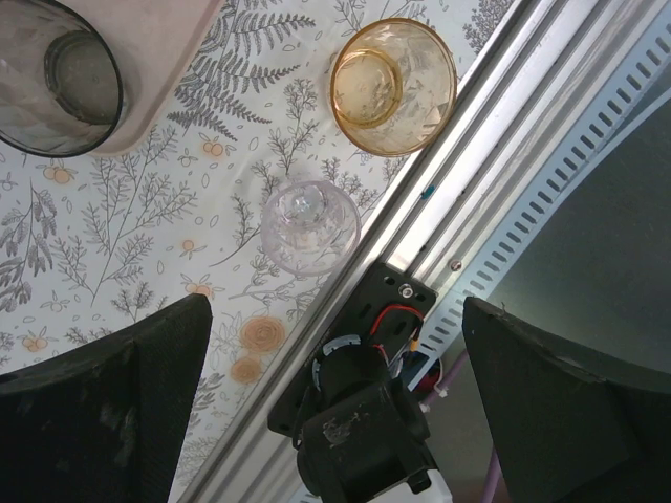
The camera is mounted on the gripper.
Could you work out the distance between point x=250, y=217 and point x=447, y=253 in inches? 6.9 inches.
Is distance camera to point x=384, y=16 smaller than 23 inches? (yes/no) Yes.
Please report the distance between the lens and point x=447, y=253. Give it in inches. 14.4 inches.
Which is closer: point x=185, y=467, point x=226, y=235? Point x=226, y=235.
Could you work out the distance between point x=384, y=16 and point x=510, y=325 in inches? 10.0 inches.
What's farther from the viewpoint: point x=341, y=266 or point x=510, y=325? Point x=341, y=266.
Could you tell me how far apart point x=341, y=266 and point x=185, y=467 really are in inches? 10.4 inches.
Point x=250, y=217 closer than 22 inches to the lens? (yes/no) Yes.
